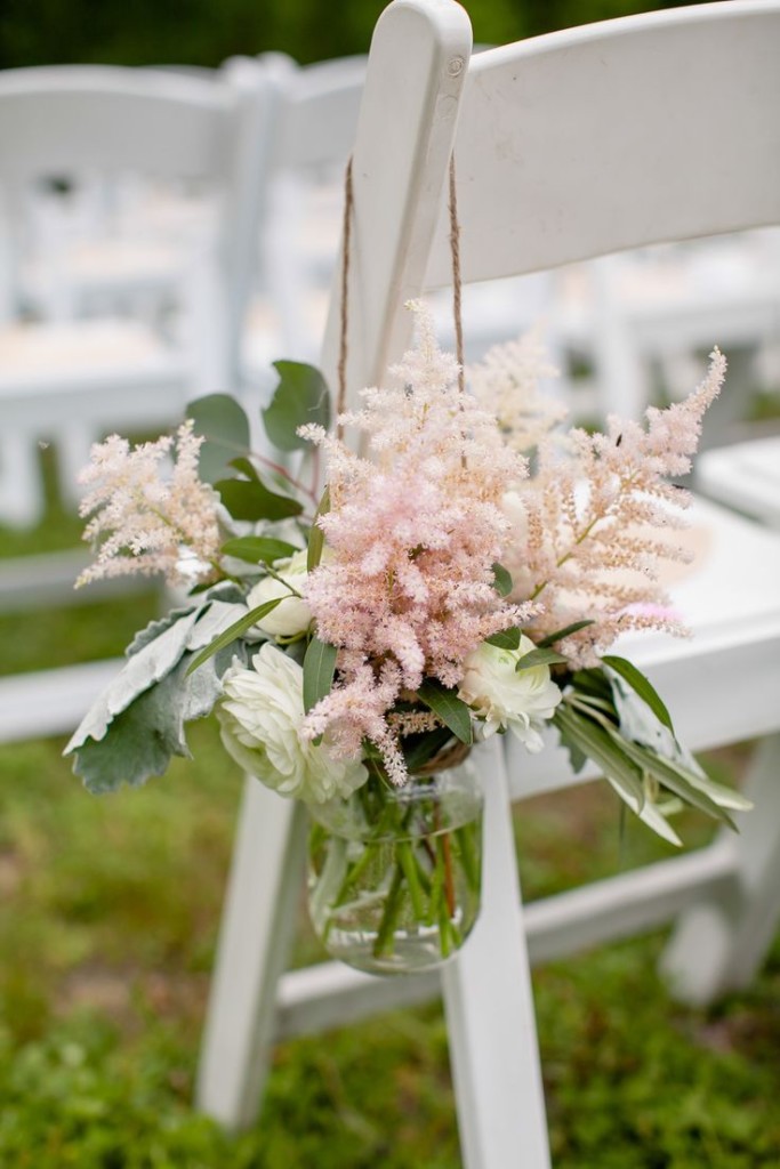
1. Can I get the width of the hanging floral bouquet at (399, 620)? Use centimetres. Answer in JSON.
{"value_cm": 32.9}
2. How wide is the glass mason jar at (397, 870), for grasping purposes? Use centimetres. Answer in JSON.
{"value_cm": 10.7}
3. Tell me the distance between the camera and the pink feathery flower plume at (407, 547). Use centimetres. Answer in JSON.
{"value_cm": 83.0}
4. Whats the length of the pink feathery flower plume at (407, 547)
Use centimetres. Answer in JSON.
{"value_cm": 22.0}
